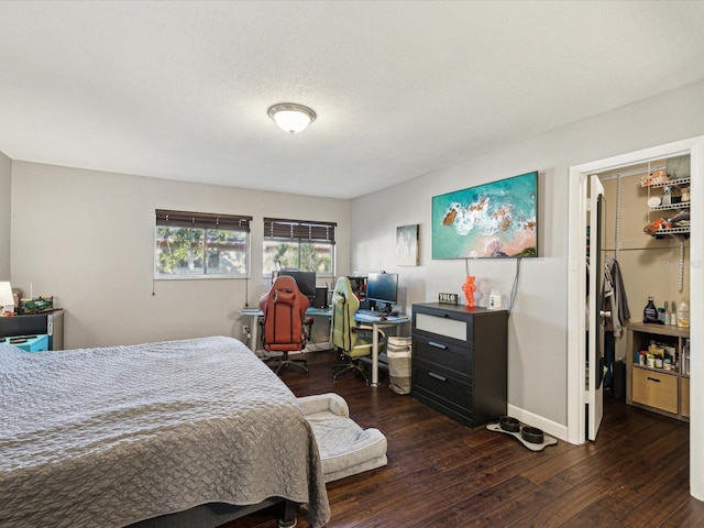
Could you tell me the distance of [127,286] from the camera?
14.1 ft

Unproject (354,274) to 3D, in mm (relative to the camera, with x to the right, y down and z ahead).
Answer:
(45, 172, 5605)

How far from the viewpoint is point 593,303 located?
269cm

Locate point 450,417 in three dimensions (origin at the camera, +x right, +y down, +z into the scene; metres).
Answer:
(0.89, 1.39, 3.08)

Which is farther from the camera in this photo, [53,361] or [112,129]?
[112,129]

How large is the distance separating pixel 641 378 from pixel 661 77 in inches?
107

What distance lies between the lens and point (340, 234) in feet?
18.9

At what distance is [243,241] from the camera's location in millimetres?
5023

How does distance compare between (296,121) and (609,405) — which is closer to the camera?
(296,121)

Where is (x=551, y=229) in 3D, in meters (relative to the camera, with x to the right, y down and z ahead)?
(1.64, -0.29, 2.79)

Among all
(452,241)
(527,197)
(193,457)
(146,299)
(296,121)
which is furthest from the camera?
(146,299)

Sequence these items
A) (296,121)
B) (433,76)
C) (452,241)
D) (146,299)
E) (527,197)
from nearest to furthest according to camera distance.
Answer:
1. (433,76)
2. (296,121)
3. (527,197)
4. (452,241)
5. (146,299)

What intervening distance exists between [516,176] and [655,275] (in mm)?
1974

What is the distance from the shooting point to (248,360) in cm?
243

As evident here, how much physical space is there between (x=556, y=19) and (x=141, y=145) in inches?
134

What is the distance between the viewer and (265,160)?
368cm

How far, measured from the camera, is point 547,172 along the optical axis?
2.84 metres

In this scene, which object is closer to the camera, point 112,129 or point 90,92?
point 90,92

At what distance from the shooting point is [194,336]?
4633mm

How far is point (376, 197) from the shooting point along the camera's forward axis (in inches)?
202

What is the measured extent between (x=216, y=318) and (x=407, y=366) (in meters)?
2.77

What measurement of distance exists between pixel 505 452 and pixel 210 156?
3778 millimetres

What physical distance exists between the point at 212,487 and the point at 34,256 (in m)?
3.96
